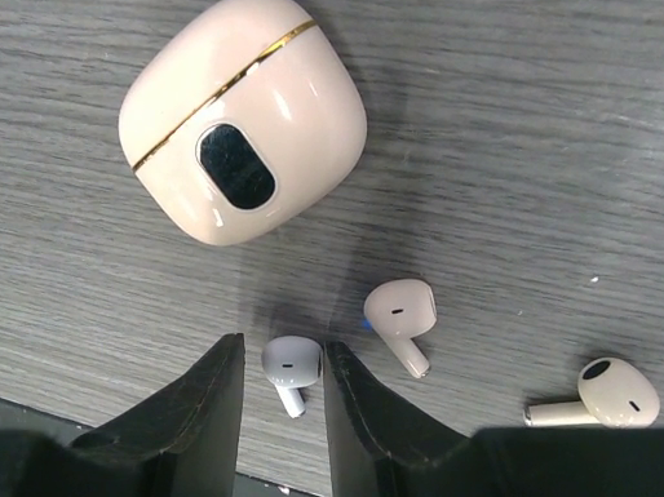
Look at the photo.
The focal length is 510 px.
Find the distance between the closed pink case and the camera. (in cm)
Answer: 9.8 cm
How wide do my fingers need to spread to hold the closed pink case? (in cm)
Answer: 5.0 cm
